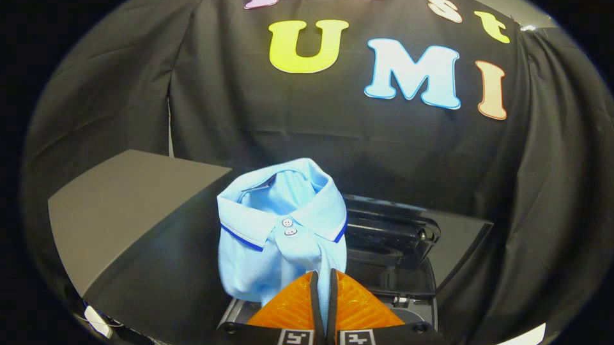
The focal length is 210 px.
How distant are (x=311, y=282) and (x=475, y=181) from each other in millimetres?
864

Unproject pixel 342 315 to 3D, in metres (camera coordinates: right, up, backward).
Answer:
(0.015, -0.077, -0.076)

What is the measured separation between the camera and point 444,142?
63.5 cm

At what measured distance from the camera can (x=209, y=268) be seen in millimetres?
282

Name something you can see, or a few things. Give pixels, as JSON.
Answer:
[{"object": "flat grey panel", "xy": [131, 207]}, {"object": "light blue polo shirt", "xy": [278, 233]}]

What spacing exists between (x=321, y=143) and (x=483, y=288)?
0.996 metres

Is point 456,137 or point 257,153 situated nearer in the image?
point 456,137

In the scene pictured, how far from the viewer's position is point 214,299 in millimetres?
291

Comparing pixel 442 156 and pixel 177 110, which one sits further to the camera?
pixel 177 110

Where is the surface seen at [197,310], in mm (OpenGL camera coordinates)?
(-192, -250, -233)

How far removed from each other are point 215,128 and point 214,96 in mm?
177

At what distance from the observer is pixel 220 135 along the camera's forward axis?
2.979 feet

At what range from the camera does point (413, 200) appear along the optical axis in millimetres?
744

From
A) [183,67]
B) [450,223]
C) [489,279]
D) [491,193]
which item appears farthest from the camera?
[183,67]

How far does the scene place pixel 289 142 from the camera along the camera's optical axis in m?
0.839

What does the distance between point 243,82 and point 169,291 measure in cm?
88.1

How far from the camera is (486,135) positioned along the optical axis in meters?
0.571

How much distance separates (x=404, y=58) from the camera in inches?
22.88
